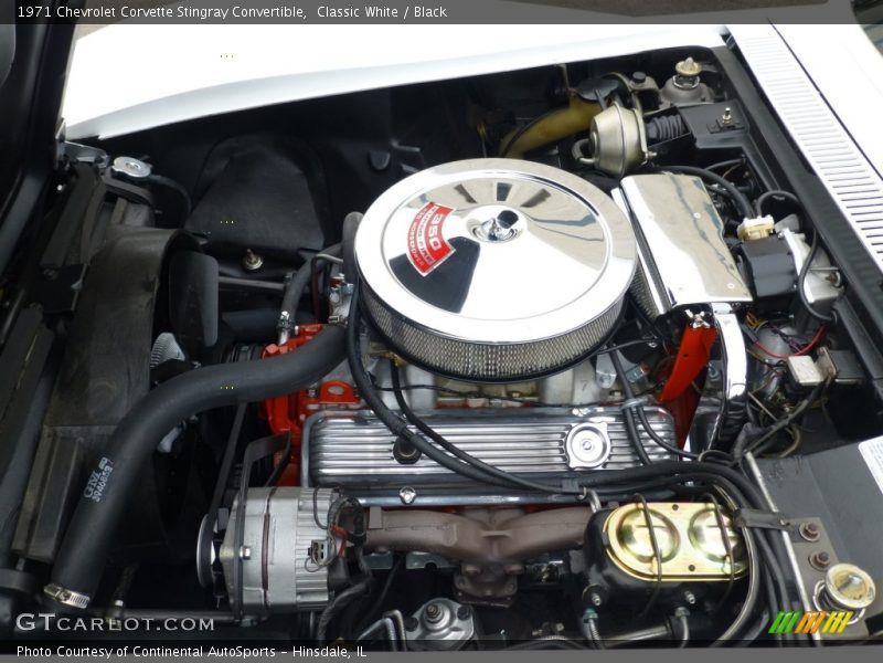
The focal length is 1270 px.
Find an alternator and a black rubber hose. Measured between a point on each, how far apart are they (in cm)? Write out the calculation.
Alternator: at (277, 551), depth ≈ 154.4 cm
Black rubber hose: at (158, 423), depth ≈ 153.4 cm
Offset across the image ≈ 21.2 cm
Depth offset = 154.4 - 153.4 = 1.0 cm
Total distance = √(offset across the image² + depth offset²) = √(21.2² + 1.0²) = 21.2 cm
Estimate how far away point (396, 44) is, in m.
2.022
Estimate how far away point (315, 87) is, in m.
1.950
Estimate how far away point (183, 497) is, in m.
1.757
